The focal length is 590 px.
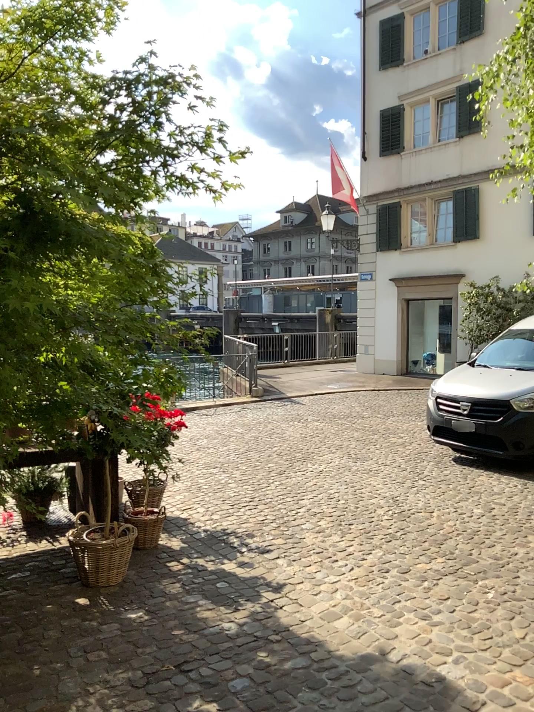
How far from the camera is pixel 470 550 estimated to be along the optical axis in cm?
404

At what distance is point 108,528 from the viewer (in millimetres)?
3922

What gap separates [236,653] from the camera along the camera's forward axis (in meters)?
2.79

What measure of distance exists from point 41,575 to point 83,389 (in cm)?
185

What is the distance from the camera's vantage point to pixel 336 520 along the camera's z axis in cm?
483

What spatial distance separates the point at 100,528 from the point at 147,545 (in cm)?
45

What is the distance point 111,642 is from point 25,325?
5.54ft

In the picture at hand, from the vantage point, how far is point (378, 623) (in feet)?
10.1

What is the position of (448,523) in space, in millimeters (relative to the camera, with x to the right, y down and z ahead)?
(1394, 1311, 4582)

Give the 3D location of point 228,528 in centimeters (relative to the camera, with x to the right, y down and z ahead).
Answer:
(-32, 141, 476)

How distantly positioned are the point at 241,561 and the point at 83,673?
1537 millimetres

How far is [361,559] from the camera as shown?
3965 millimetres

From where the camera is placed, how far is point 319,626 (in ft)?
10.1

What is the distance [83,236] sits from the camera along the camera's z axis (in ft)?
6.39

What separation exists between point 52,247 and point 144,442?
1.13 meters

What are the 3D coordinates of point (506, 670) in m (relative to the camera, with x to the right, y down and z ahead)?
(1.05, 1.40, 2.62)

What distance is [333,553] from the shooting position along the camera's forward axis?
410 cm
